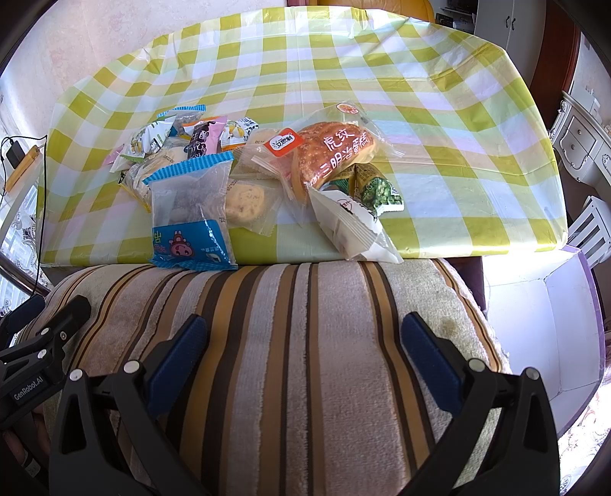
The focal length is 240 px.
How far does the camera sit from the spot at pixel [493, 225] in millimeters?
176 millimetres
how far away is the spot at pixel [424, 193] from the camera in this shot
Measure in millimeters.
198 millimetres
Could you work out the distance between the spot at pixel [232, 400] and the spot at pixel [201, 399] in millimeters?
15 millimetres
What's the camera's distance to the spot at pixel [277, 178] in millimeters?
181 millimetres
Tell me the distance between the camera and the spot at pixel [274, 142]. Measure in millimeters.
163 millimetres
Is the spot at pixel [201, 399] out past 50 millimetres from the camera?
yes
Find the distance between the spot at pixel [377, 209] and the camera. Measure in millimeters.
148 millimetres
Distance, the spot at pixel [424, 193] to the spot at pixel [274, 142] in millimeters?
143 millimetres
